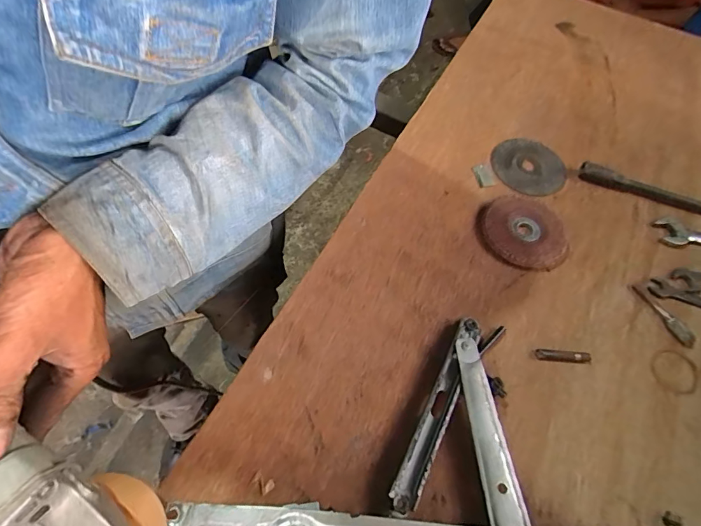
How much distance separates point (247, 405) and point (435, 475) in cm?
15.5

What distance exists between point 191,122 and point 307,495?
280mm

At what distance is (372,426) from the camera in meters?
0.331

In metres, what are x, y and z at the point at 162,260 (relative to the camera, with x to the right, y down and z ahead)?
(-0.125, -0.002, 0.271)

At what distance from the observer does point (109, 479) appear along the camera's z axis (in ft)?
0.887

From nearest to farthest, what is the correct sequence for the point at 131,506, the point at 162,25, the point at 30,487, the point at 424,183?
the point at 162,25
the point at 30,487
the point at 131,506
the point at 424,183

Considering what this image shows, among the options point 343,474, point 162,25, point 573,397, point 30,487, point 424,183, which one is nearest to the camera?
point 162,25

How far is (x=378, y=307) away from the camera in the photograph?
383 millimetres

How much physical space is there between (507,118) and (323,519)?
1.540ft

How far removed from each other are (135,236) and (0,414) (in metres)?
0.115

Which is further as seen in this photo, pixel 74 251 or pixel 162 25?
pixel 74 251

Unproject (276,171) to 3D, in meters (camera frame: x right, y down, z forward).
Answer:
(-0.059, -0.072, 0.318)

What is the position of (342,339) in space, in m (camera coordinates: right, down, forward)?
(-0.007, 0.067, 0.364)

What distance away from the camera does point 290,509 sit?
28.8cm

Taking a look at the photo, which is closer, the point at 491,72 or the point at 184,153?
the point at 184,153

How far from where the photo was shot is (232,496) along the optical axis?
0.302 meters

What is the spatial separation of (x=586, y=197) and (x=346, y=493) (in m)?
0.392

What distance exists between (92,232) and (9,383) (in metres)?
0.090

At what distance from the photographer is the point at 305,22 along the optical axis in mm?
280

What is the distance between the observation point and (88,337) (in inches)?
9.88

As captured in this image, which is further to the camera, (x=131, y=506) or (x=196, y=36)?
(x=131, y=506)

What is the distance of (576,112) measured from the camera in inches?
21.51

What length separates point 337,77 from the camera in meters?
0.314
